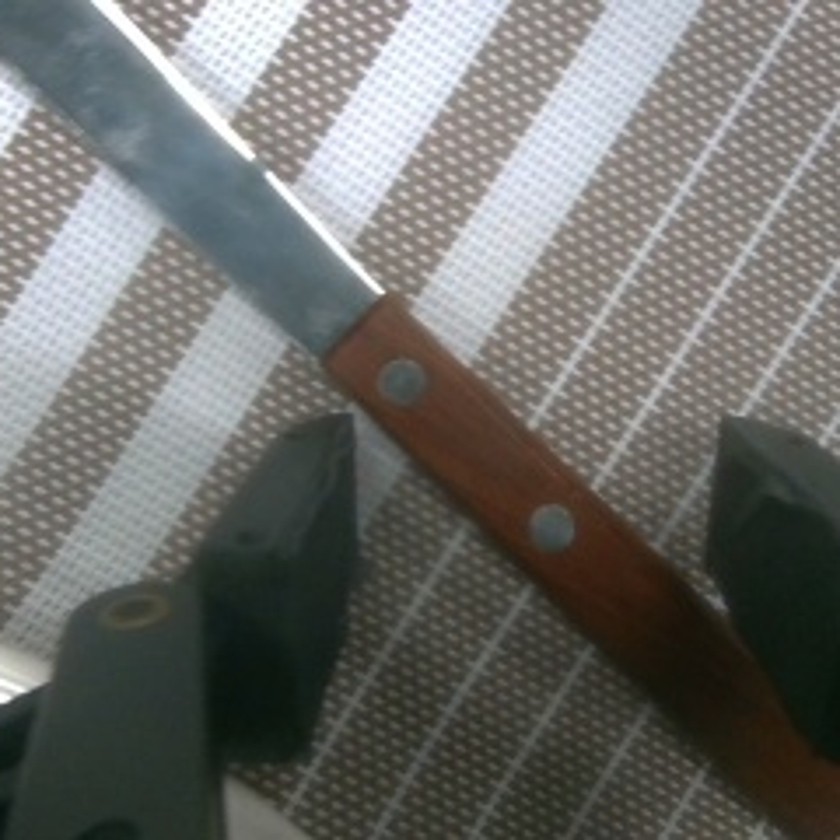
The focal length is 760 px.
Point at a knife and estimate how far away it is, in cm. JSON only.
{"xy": [495, 474], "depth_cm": 10.5}
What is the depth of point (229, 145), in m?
0.103
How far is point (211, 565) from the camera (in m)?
0.064
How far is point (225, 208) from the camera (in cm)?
10.3
